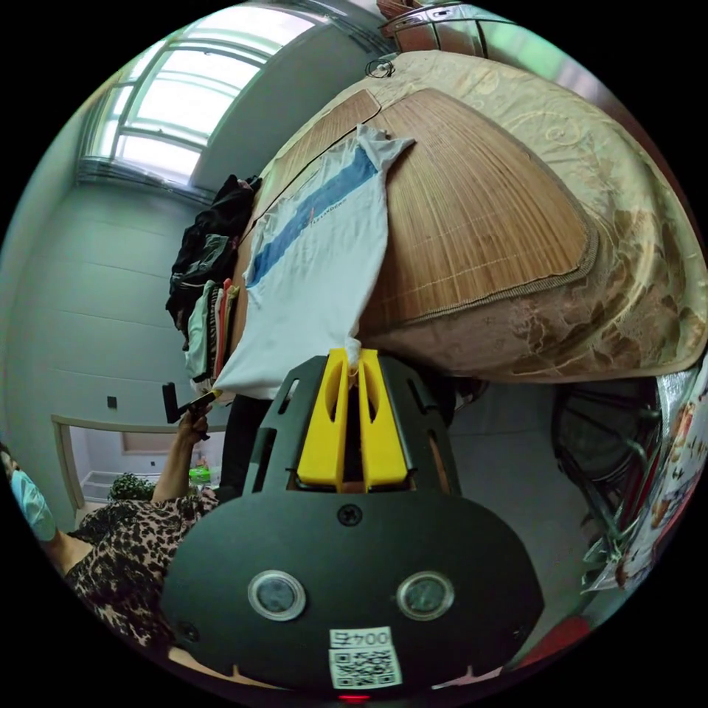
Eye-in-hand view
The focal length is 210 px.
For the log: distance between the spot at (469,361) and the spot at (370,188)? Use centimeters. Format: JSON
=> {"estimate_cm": 37.2}
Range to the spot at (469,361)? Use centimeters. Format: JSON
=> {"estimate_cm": 26.4}
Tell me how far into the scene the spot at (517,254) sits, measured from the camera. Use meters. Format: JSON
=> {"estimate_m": 0.165}
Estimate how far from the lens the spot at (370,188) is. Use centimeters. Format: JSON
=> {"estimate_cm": 32.7}
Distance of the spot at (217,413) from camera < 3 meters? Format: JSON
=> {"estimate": true}
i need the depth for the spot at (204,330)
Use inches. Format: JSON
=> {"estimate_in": 27.8}
